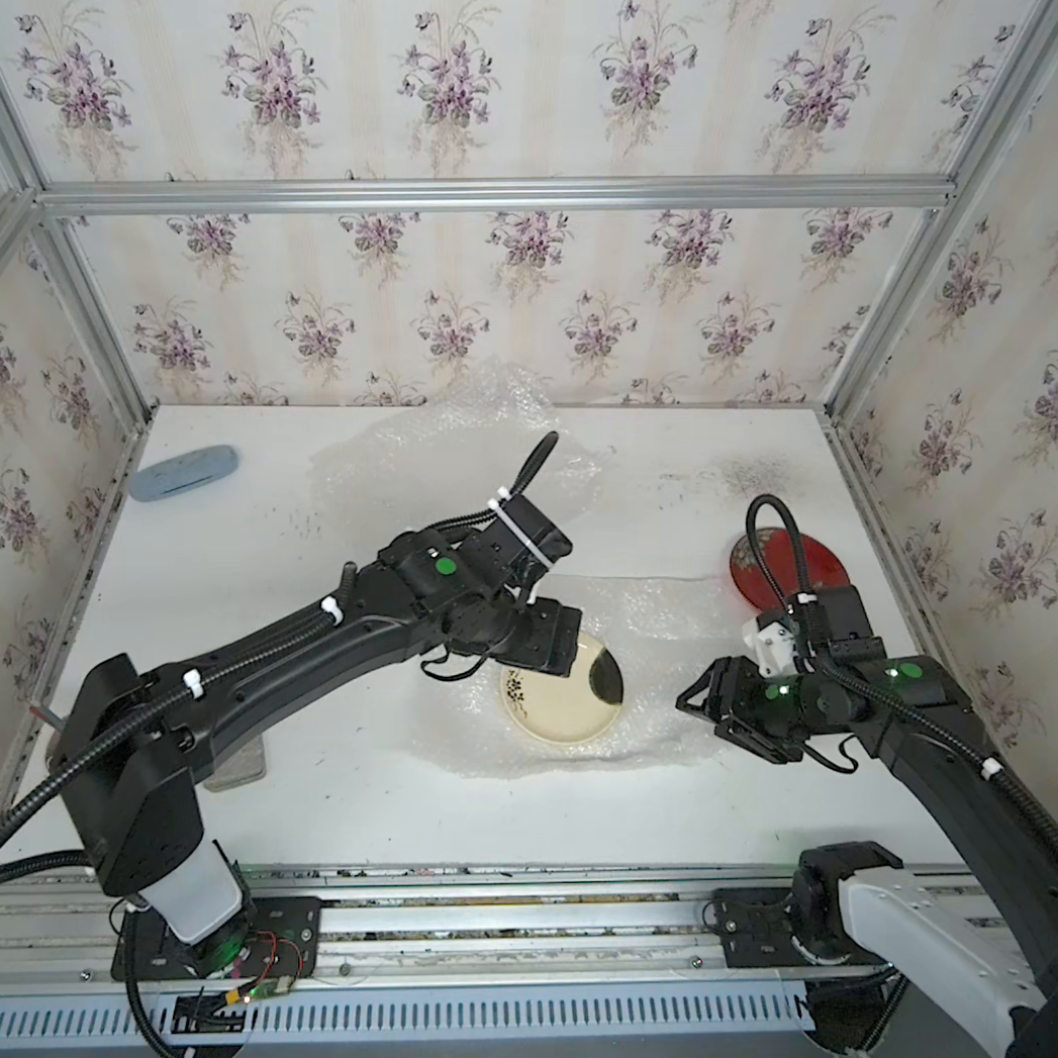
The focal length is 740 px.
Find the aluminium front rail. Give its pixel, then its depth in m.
(391, 930), 0.760 m
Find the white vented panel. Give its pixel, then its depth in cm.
(701, 1014), 71.0 cm
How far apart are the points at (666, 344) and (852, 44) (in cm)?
45.4
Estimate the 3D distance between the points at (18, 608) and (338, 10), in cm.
82.5
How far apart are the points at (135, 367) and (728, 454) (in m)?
0.95
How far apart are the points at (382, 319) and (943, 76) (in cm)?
78.1
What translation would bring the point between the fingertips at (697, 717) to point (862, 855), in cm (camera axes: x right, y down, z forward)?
10.6, 7.9, -13.9
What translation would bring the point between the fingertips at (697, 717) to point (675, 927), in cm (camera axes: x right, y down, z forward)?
-3.7, 20.1, -4.6
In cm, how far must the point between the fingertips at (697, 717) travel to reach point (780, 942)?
22.2
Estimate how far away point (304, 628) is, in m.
0.49
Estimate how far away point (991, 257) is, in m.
0.94
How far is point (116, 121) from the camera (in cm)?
90.1
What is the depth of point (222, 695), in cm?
44.6
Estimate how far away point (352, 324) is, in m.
1.14
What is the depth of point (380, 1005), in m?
0.71
